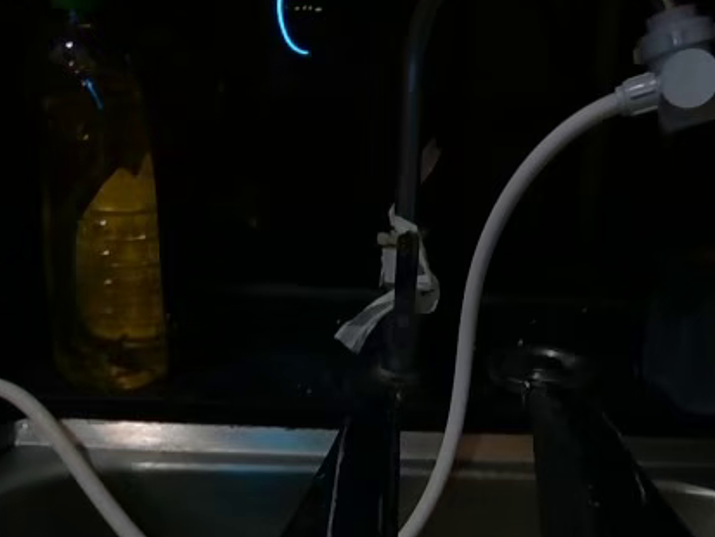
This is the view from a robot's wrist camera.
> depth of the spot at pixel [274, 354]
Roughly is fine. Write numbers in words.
fifty-five centimetres
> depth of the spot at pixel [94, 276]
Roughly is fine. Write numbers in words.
forty-nine centimetres
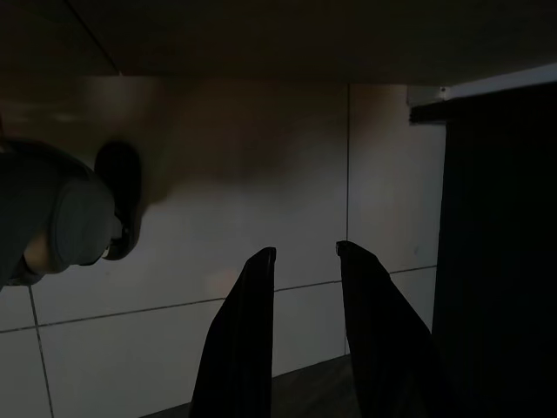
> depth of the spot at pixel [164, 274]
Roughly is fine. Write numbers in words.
fifty-nine centimetres
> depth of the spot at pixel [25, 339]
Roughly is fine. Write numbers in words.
fifty-five centimetres
